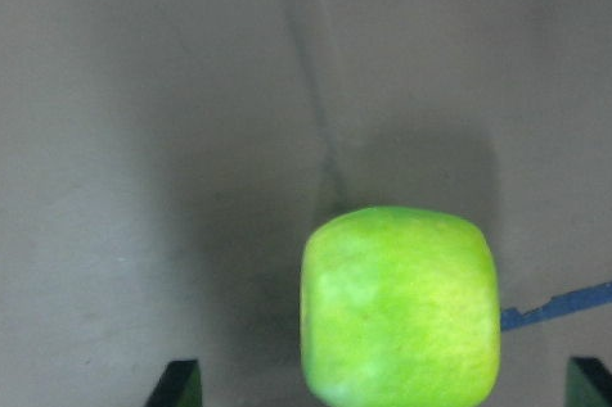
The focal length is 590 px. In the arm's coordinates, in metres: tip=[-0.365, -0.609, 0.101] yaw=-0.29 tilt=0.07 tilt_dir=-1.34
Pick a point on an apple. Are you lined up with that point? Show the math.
Apple: at (401, 302)
Spot straight below the gripper: (373, 304)
Gap right in the picture ≈ 0.009 m
Gap up in the picture ≈ 0.000 m
Picture right, in the arm's axes = (cos(yaw), sin(yaw)) = (cos(-0.29), sin(-0.29)) = (0.958, -0.286)
Picture up, in the arm's axes = (-sin(yaw), cos(yaw)) = (0.286, 0.958)
Move = gap right × picture right + gap up × picture up = 0.009 × (0.958, -0.286) + 0.000 × (0.286, 0.958) = (0.009, -0.003) m
Target = tip + move = (-0.365, -0.609) + (0.009, -0.003) = (-0.356, -0.612) m
Distance to move = √(0.009² + (-0.003)²) = 0.009 m
Lined up (within 0.02 m)? 0.009 < 0.02, so yes
